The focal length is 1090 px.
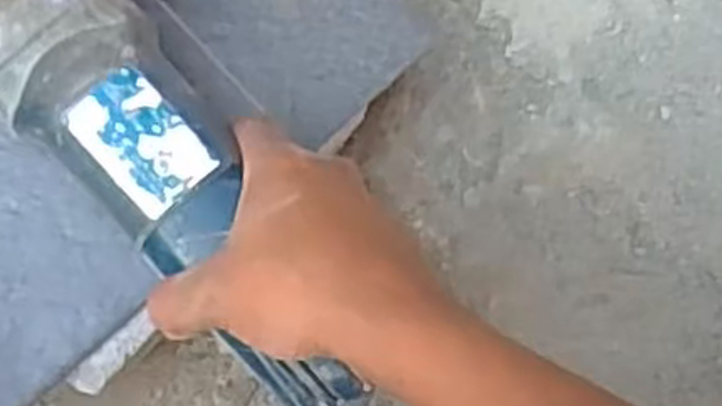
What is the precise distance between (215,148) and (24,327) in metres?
0.139

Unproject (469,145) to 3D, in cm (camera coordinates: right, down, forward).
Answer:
(6.3, -3.4, 62.8)

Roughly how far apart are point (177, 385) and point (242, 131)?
19.8cm

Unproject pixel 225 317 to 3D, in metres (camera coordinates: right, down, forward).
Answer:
(-0.052, 0.044, 0.424)

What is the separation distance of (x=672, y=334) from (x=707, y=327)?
2.2 cm

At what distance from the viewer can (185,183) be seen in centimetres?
45.7

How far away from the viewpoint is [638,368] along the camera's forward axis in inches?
24.24

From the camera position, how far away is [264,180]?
17.45 inches

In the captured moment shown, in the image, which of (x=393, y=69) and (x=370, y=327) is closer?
(x=370, y=327)

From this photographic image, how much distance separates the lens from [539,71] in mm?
626

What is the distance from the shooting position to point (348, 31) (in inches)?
21.53

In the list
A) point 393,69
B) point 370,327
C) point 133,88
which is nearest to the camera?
point 370,327

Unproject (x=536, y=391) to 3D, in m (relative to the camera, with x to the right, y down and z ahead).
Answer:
(0.059, 0.064, 0.363)

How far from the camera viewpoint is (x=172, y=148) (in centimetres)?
45.8

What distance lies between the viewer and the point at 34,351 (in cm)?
51.9

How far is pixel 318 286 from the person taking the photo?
39.9cm

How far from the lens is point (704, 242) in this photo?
622 millimetres

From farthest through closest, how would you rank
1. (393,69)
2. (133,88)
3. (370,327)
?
(393,69), (133,88), (370,327)

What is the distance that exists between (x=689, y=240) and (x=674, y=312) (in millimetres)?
43

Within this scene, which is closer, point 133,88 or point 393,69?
point 133,88

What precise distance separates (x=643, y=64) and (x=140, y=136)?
1.013 feet

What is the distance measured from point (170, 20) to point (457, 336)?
0.244 m
